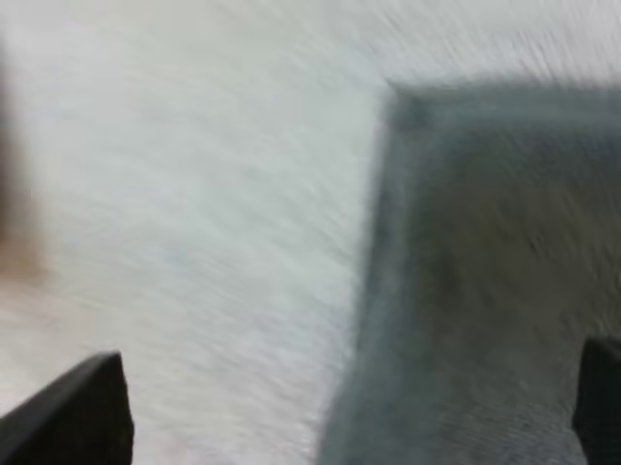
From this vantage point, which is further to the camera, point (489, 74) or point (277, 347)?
point (277, 347)

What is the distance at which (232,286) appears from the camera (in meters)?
0.259

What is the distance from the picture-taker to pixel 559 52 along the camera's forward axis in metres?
0.184

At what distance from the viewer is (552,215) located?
19.2 cm

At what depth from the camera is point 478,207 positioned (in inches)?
7.99

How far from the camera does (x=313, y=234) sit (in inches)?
9.31

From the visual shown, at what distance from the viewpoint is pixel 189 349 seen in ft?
0.905

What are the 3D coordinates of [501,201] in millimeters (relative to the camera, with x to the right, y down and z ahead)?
(62, -13, 199)

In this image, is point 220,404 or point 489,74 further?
point 220,404

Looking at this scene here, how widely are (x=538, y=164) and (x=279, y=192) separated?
0.100m

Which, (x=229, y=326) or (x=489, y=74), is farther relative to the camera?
(x=229, y=326)

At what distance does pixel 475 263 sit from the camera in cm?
20.6

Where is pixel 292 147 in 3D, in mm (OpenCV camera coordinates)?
(-10, -37, 235)

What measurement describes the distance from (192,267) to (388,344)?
0.098 metres

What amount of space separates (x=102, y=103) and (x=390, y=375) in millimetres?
183

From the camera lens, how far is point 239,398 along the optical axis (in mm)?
265

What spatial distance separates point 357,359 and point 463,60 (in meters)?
0.118

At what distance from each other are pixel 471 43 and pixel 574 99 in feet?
0.124

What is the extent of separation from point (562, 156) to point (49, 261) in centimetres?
25.6

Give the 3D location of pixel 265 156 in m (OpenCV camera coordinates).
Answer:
(-0.021, -0.035, 0.242)

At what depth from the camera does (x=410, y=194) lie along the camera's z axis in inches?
8.44
